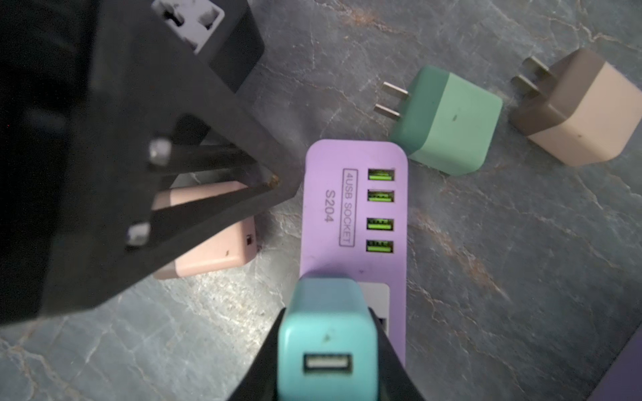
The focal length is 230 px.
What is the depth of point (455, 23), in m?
0.148
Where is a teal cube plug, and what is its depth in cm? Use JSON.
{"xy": [446, 117], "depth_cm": 11.4}
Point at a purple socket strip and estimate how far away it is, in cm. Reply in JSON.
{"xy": [337, 206], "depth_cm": 10.6}
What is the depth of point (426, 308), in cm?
13.2
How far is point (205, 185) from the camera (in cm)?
11.4
